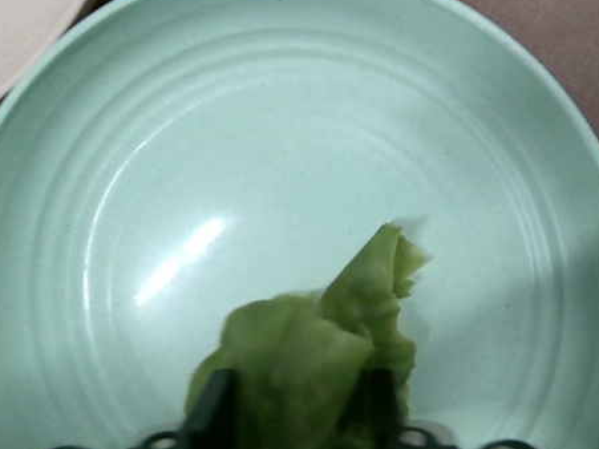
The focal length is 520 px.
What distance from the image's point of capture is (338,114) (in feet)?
0.527

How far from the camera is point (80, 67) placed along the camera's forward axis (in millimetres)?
145

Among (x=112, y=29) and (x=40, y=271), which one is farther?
(x=40, y=271)

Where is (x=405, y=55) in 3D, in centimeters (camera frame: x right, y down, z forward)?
(3.2, -5.0, 14.8)

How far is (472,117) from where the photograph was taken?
149 millimetres

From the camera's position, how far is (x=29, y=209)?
0.158 m

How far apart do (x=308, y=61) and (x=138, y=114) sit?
0.055 meters

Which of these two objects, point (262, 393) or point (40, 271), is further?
point (40, 271)

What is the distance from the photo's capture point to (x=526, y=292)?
6.04 inches

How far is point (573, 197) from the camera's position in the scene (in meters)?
0.139

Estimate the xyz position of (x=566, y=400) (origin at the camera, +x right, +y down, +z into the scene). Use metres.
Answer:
(0.077, 0.051, 0.145)

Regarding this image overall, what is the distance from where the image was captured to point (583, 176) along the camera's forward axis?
13.6 centimetres

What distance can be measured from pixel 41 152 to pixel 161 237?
4.3 centimetres

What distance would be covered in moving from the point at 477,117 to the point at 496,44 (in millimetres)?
22

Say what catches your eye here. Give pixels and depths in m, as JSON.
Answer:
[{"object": "lettuce", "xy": [307, 369], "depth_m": 0.140}, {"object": "mint plate", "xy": [173, 150], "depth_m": 0.167}]

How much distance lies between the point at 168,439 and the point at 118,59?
0.335ft

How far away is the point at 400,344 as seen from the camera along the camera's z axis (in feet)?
0.500
